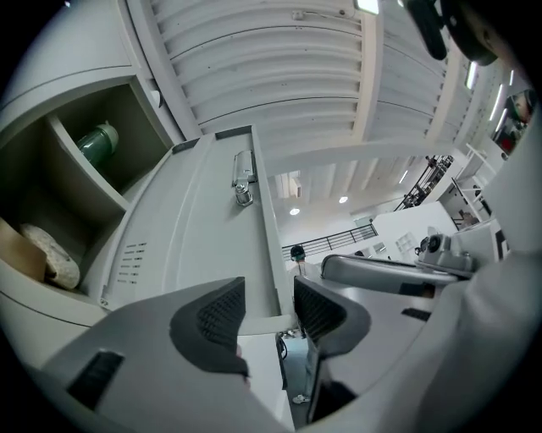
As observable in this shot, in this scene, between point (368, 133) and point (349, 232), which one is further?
point (349, 232)

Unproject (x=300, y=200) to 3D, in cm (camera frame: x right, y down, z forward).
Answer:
(120.7, -68.7, 522.4)

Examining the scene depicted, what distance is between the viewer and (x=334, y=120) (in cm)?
119.1

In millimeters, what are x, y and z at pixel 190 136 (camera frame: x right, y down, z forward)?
(-742, -743, 959)

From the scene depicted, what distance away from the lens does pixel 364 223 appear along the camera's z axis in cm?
589.1

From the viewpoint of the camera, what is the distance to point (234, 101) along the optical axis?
93.7 cm

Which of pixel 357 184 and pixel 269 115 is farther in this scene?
pixel 357 184

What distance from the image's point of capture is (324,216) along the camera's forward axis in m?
6.17

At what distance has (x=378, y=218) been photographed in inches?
200.25

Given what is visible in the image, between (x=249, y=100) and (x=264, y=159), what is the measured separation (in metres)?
0.61

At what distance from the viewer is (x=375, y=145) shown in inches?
48.91

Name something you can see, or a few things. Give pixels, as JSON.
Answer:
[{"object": "door", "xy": [212, 227]}]

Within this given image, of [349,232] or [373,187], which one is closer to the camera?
[373,187]

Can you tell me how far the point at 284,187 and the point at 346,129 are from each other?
339.1 centimetres

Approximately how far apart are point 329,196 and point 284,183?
222.3 centimetres

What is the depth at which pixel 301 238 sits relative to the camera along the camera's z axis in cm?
622.1

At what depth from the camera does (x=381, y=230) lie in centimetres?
488.2

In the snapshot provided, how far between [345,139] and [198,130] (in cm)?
165.1
